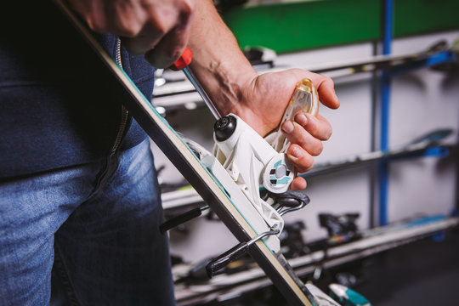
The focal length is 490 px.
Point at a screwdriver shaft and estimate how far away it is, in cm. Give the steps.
Location: (201, 92)
Endpoints: (184, 67), (219, 118)
Span in the image = √((219 - 184)² + (118 - 67)²) = 62 px
Real span ≈ 7.8 cm
Depth = focal length × real span / span in the image = 490 × 7.8 / 62 = 61.6 cm
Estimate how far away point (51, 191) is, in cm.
45.1
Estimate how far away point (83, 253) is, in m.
0.546
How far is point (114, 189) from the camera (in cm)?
53.3
